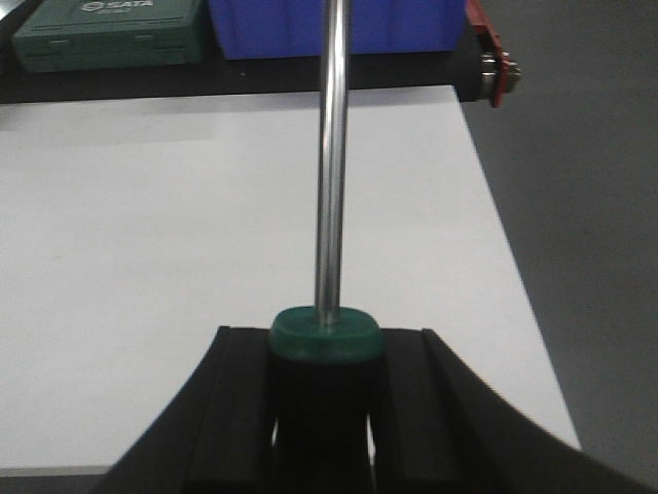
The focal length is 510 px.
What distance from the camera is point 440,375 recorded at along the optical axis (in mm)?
94

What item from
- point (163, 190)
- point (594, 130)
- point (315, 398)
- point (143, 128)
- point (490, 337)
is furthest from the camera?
point (594, 130)

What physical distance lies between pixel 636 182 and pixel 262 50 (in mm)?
1614

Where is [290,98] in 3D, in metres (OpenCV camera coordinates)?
(-0.070, -0.241, 0.932)

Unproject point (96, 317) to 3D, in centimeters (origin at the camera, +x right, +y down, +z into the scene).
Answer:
(-26.6, 10.0, 59.0)

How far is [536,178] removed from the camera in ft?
6.474

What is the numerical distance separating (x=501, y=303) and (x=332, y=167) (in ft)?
1.675

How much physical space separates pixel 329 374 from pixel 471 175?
2.233 ft

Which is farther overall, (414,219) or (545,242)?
(545,242)

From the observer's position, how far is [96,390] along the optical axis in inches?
20.52

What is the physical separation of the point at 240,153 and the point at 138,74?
31.4cm

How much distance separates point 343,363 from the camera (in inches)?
3.88

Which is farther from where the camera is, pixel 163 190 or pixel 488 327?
pixel 163 190

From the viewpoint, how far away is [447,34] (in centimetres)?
91.2

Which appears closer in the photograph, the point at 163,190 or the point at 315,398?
the point at 315,398

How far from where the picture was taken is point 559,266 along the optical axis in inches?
64.77

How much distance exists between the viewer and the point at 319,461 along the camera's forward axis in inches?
4.03

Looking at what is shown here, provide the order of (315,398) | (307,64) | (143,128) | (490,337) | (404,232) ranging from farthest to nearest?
(307,64), (143,128), (404,232), (490,337), (315,398)

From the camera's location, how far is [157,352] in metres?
0.550

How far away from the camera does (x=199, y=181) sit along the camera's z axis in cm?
76.6

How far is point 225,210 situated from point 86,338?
0.792 feet

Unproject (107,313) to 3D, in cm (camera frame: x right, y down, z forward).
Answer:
(-25.5, 9.5, 59.2)

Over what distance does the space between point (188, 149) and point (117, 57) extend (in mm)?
274
